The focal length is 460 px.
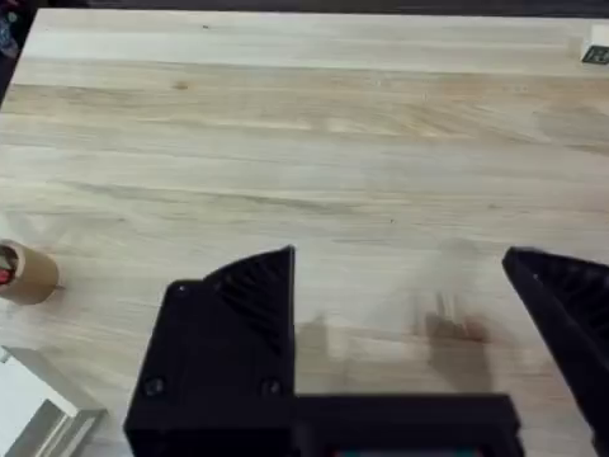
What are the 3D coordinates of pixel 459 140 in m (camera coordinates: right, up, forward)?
(0.181, 0.103, 0.544)

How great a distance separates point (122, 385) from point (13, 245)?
0.187 m

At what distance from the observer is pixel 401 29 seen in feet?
2.018

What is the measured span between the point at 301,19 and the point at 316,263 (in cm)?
35.3

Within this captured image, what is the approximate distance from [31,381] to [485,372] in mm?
434

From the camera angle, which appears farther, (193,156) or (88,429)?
(193,156)

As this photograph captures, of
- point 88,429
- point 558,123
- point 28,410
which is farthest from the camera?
point 558,123

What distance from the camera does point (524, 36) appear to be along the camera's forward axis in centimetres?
59.1

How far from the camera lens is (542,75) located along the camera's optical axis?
56.6 cm

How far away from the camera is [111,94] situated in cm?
62.2

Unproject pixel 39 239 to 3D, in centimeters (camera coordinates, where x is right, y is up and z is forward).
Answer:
(-31.9, -1.3, 55.2)

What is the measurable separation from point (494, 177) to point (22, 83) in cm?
63.8

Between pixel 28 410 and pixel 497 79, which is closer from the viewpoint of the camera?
pixel 28 410

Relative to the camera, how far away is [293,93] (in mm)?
593

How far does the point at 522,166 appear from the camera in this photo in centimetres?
52.4

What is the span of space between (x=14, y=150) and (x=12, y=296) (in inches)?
8.66

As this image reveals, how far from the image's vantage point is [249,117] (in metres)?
0.586

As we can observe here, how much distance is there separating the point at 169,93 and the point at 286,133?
6.84 inches

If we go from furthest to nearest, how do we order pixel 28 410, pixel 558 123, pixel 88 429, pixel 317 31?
pixel 317 31 > pixel 558 123 > pixel 88 429 > pixel 28 410

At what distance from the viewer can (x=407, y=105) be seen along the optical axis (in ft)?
1.867

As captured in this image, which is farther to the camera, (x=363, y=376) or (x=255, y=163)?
(x=255, y=163)

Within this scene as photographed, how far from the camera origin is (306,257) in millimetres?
508

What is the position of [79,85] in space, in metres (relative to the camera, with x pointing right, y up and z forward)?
(-0.310, 0.196, 0.633)
